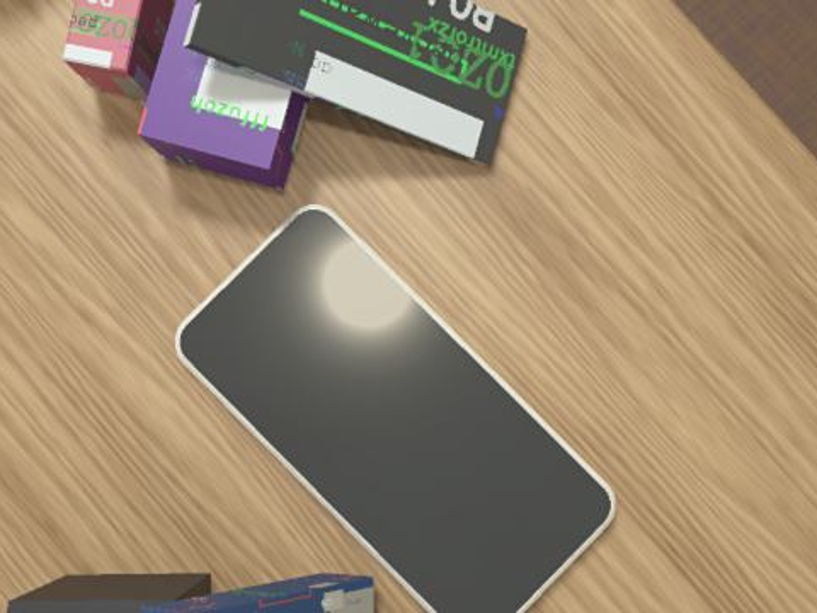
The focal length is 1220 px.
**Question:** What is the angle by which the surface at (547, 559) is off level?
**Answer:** 0 deg

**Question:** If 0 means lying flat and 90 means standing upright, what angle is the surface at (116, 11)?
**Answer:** 0 deg

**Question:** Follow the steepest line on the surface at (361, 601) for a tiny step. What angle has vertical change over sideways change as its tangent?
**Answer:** 57 deg

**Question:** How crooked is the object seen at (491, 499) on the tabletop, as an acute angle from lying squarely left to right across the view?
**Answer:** 45 deg

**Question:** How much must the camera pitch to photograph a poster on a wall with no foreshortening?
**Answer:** 85 deg

